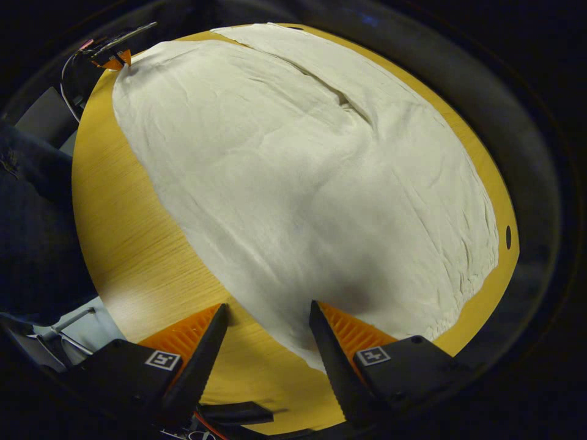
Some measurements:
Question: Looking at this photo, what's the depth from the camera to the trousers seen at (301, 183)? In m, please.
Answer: 0.147 m

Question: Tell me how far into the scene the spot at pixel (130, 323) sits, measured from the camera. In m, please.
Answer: 0.114 m

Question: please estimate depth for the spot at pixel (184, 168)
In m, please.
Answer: 0.139 m

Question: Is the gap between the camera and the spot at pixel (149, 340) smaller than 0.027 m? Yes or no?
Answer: No

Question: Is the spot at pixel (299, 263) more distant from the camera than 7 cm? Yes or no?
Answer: Yes

